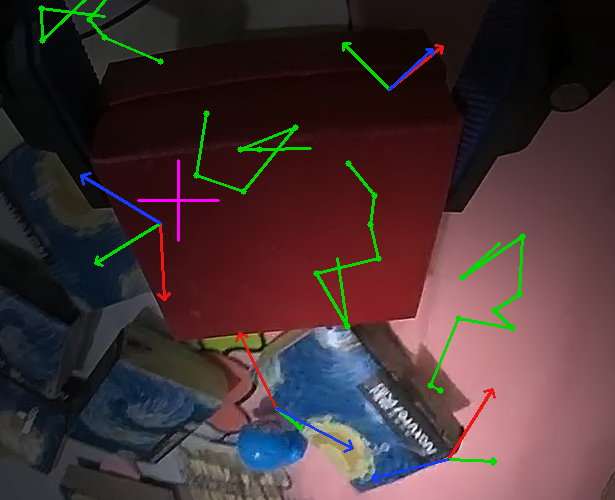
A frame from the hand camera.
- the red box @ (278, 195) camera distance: 10.0 cm
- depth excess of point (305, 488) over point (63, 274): 5.9 cm
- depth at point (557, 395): 17.5 cm
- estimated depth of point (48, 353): 18.4 cm
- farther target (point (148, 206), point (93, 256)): point (93, 256)
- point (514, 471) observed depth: 19.8 cm
